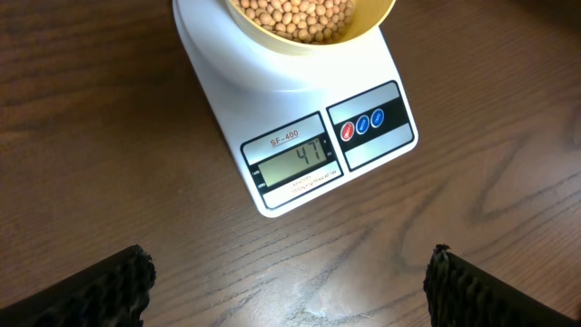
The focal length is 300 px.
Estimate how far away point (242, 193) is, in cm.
23.5
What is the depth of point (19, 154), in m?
0.203
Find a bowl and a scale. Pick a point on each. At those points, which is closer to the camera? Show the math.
Bowl: at (376, 14), depth ≈ 17.8 cm
Scale: at (313, 113), depth ≈ 22.8 cm
Comparison: 17.8 < 22.8
Closer: bowl
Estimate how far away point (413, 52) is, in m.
0.275
